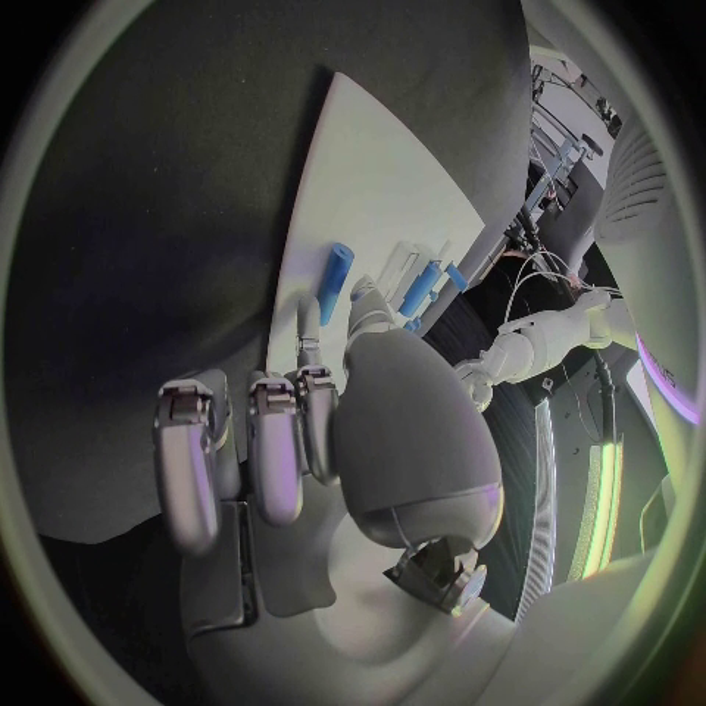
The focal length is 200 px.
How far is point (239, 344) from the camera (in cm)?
12.5
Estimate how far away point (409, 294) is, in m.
0.21
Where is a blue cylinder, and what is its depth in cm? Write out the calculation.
Position in the image: (422, 286)
Opposite edges: (401, 313), (437, 265)
Size in the image = sqrt((437 - 401)^2 + (313 - 265)^2) = 60 px
Actual size: about 5.9 cm
Distance from the camera = focal length * actual size / size in the image = 200 * 5.9 / 60 = 19.7 cm
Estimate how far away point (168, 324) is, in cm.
7.6
